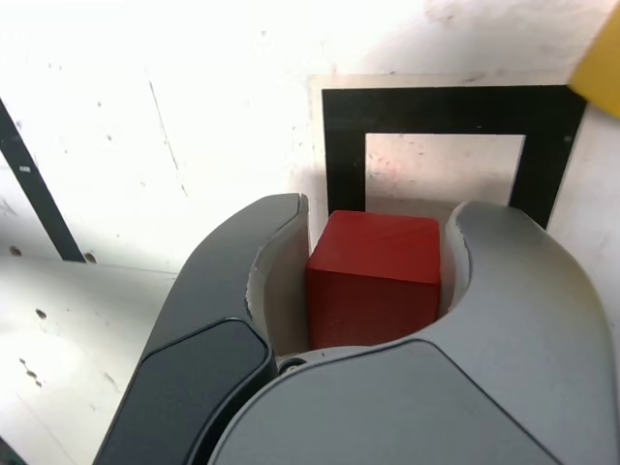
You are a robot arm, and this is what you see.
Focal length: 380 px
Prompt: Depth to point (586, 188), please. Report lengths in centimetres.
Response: Approx. 15.1 cm

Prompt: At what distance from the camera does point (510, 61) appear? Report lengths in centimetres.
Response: Approx. 13.3 cm

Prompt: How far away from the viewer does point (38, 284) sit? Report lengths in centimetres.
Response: Approx. 28.2 cm

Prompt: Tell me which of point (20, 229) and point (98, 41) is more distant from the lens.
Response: Point (20, 229)

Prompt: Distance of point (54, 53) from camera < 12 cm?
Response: No

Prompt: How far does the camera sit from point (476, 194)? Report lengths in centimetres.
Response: Approx. 16.4 cm

